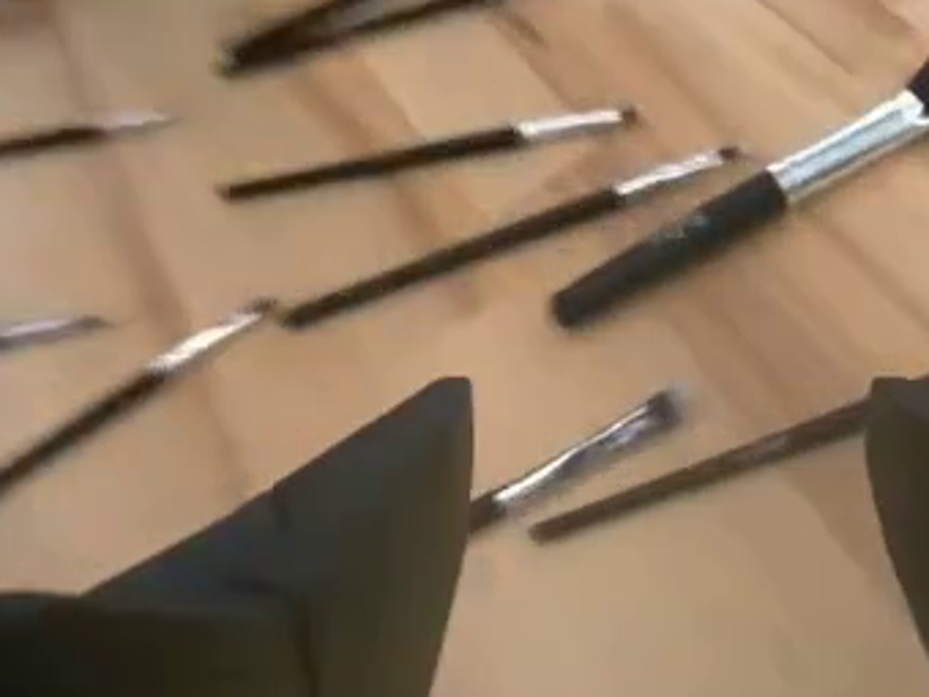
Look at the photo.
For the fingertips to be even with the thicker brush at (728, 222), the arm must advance thirteen centimetres.
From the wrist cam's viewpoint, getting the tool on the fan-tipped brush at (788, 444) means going down.
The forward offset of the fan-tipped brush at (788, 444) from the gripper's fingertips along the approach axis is eight centimetres.
